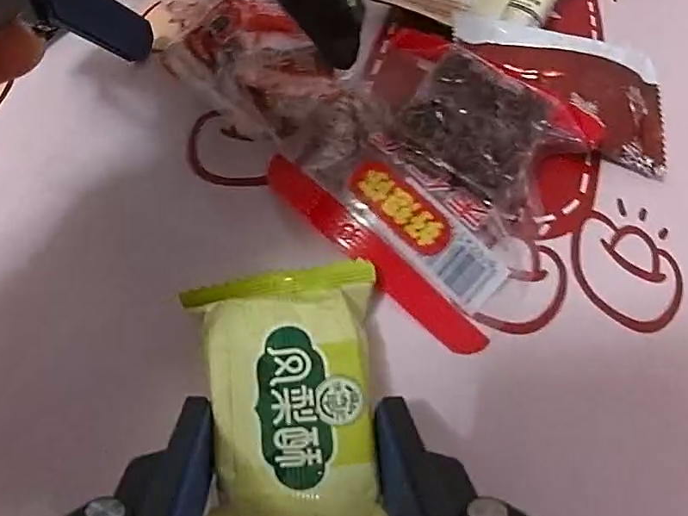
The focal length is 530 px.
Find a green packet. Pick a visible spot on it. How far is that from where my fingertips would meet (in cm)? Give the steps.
Where the fingertips would meet: at (297, 419), depth ≈ 12.9 cm
Green packet: at (280, 336), depth ≈ 11.9 cm
Ahead = object depth - fingertip depth = 11.9 - 12.9 = -1.0 cm
Right of the fingertips ≈ -0.4 cm
Down from the fingertips ≈ -2.2 cm
Total distance = √(ahead² + right² + down²) = √((-1.0)² + (-0.4)² + (-2.2)²) = 2.4 cm
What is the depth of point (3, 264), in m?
0.16
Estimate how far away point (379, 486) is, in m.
0.11
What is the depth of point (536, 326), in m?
0.14
